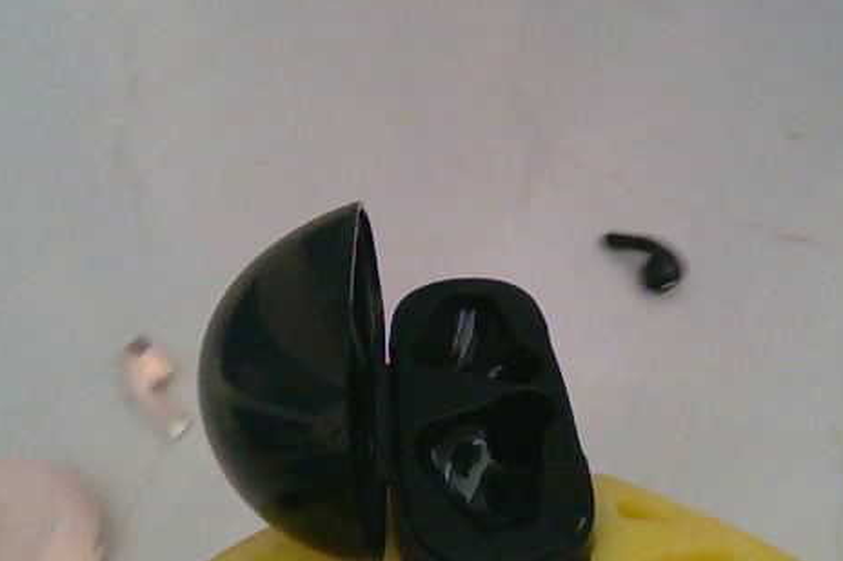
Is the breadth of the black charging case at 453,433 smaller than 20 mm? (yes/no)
no

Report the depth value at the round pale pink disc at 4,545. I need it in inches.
6.8

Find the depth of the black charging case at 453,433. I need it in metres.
0.078

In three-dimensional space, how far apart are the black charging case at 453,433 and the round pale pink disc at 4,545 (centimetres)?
15.8

